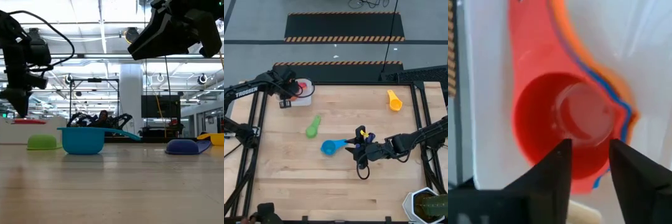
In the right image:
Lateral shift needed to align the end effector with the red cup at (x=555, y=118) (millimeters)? left by 26 millimeters
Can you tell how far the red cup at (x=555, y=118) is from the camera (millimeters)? 159 millimeters
